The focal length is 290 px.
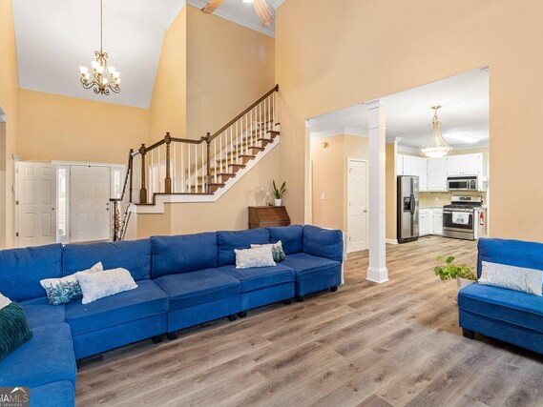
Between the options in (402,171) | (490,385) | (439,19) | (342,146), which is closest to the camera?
(490,385)

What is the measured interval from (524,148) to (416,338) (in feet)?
7.31

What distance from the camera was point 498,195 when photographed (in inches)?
125

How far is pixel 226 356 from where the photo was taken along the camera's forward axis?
2519 mm

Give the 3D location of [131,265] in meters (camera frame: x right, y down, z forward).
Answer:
(-1.45, 0.64, 3.05)

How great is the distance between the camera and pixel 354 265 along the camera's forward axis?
18.1 feet

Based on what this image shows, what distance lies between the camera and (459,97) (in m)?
4.36

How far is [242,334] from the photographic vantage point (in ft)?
9.56

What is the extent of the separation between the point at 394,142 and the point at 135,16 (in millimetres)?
6941

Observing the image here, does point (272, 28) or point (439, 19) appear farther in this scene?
point (272, 28)

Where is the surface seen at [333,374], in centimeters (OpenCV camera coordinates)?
(48, 132, 226)

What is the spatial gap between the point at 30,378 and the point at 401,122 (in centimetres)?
633

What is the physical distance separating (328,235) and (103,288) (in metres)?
2.77

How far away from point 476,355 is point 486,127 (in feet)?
18.3

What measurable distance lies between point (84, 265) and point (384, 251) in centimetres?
400

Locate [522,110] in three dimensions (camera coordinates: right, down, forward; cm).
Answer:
(257, -96, 298)

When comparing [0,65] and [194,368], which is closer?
[194,368]

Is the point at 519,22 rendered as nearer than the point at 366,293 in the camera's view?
Yes

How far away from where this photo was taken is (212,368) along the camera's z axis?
2340 mm

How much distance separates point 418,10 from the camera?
12.5 ft

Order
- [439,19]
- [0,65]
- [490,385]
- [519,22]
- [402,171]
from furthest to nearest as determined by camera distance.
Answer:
[402,171] → [0,65] → [439,19] → [519,22] → [490,385]

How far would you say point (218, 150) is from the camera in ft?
22.4

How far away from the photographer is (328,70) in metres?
5.13
